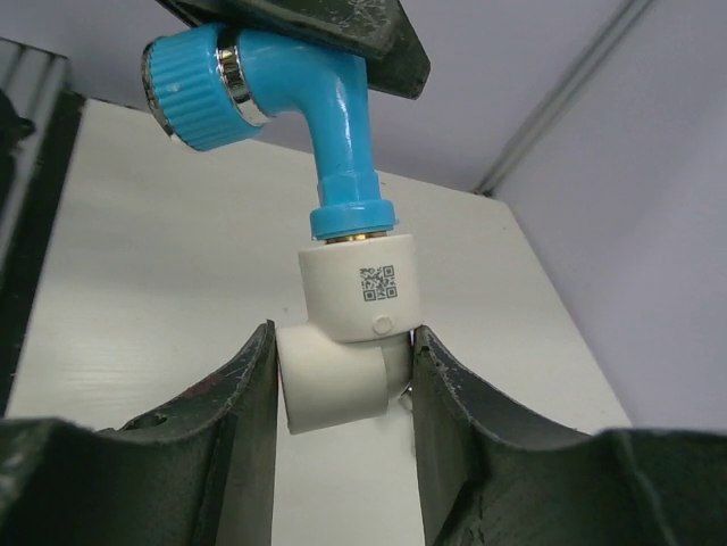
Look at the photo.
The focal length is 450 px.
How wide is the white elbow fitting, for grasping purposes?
1.7 inches
